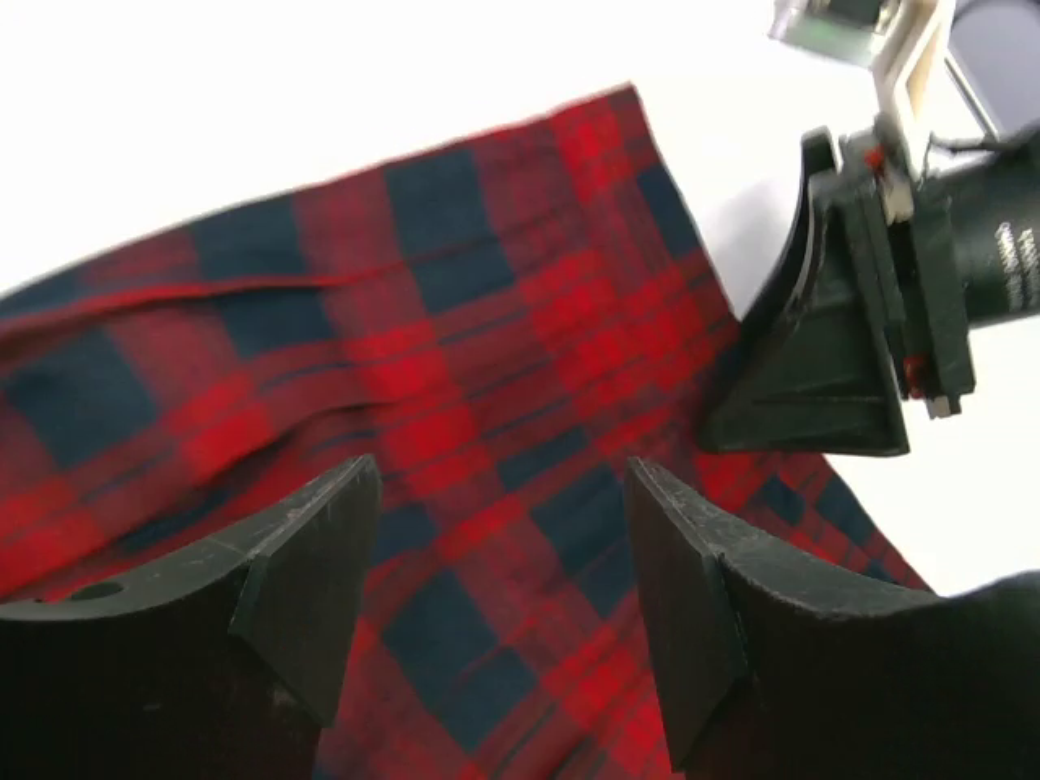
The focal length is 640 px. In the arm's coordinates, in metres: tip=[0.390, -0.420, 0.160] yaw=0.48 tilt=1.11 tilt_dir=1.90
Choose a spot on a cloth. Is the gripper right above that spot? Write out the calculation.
Cloth: at (439, 325)
Where the gripper would land: (430, 493)
Gap right in the image ≈ 0.003 m
Gap up in the image ≈ 0.072 m
Image right, in the arm's axes = (cos(yaw), sin(yaw)) = (cos(0.48), sin(0.48)) = (0.887, 0.462)
Image up, in the arm's axes = (-sin(yaw), cos(yaw)) = (-0.462, 0.887)
Move = gap right × image right + gap up × image up = 0.003 × (0.887, 0.462) + 0.072 × (-0.462, 0.887) = (-0.031, 0.065) m
New position = tip + move = (0.390, -0.420) + (-0.031, 0.065) = (0.359, -0.355) m
Distance to move = √((-0.031)² + 0.065²) = 0.072 m
Lined up (within 0.02 m)? 0.072 ≥ 0.02, so no
